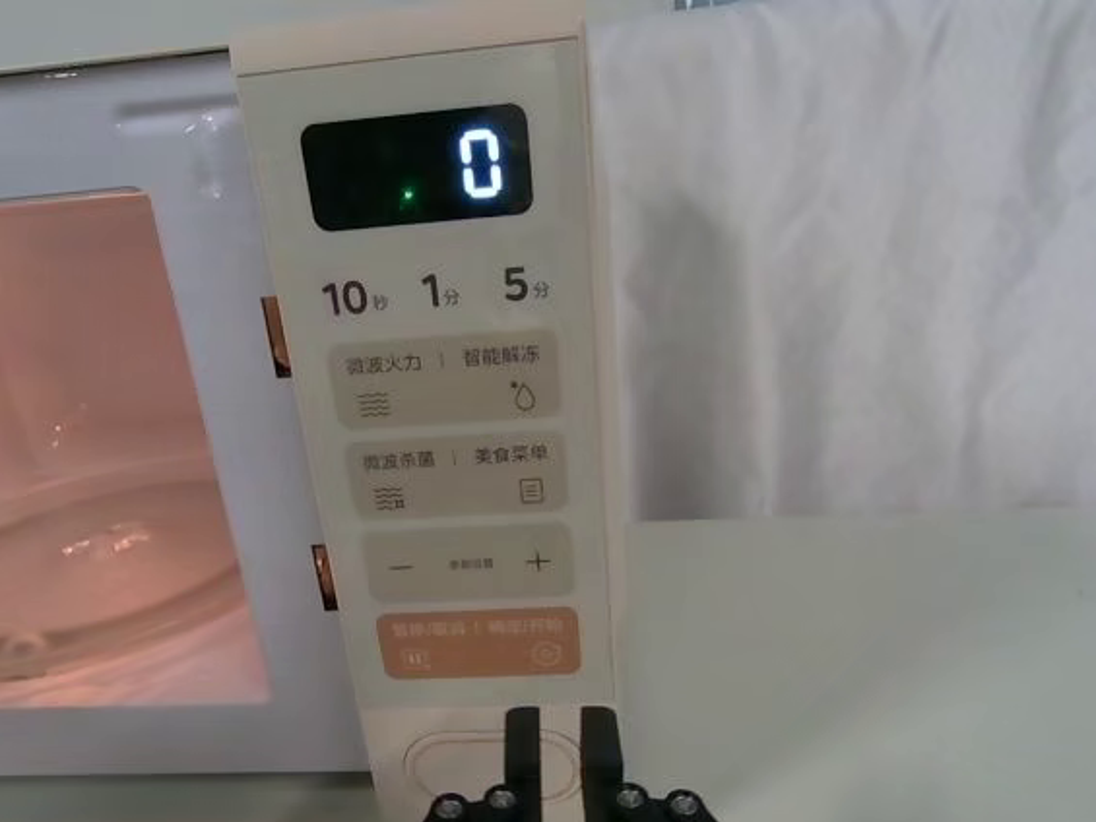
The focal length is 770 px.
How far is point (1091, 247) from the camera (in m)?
0.476
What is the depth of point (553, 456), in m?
0.201
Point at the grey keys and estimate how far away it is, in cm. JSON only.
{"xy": [451, 380], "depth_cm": 19.5}
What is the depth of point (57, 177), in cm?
18.4
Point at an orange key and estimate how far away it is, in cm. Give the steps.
Location: (468, 646)
Opposite edges: (379, 647), (579, 640)
Apparent span = sqrt((579 - 379)^2 + (647 - 640)^2) = 200 px
True span ≈ 5.9 cm
Distance from the camera = focal length * true span / apparent span = 770 * 5.9 / 200 = 22.7 cm
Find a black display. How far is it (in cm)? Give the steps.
Location: (418, 163)
Opposite edges: (308, 179), (530, 157)
Apparent span = sqrt((530 - 308)^2 + (179 - 157)^2) = 223 px
True span ≈ 5.2 cm
Distance from the camera = focal length * true span / apparent span = 770 * 5.2 / 223 = 18.0 cm
